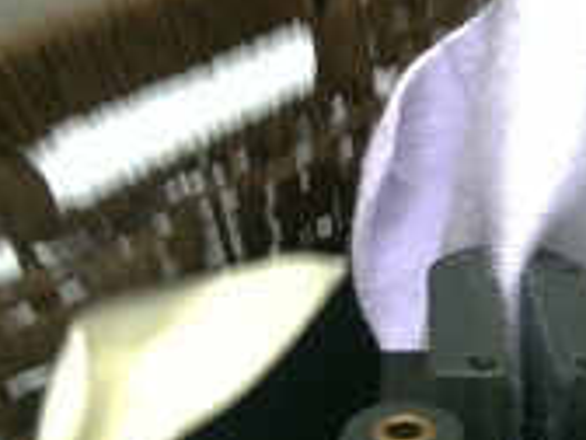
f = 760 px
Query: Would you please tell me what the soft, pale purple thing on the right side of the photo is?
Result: It is a piece of cloth.
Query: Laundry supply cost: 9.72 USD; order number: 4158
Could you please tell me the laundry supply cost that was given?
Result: 9.72 USD
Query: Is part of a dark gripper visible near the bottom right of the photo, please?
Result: Yes, part of a dark gripper is visible there.
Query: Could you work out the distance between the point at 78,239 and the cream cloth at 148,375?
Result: Between the point at 78,239 and the cream cloth at 148,375, the distance is 4.1 centimetres.
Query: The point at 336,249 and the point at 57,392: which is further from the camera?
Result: Between the point at 57,392 and the point at 336,249, the one that lies farther from the camera is the point at 336,249.
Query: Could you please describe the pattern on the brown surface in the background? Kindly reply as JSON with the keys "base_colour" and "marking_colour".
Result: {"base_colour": "brown", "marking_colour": "white"}
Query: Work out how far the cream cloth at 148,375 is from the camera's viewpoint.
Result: Along the camera's viewing axis, the cream cloth at 148,375 is 21.2 centimetres out.
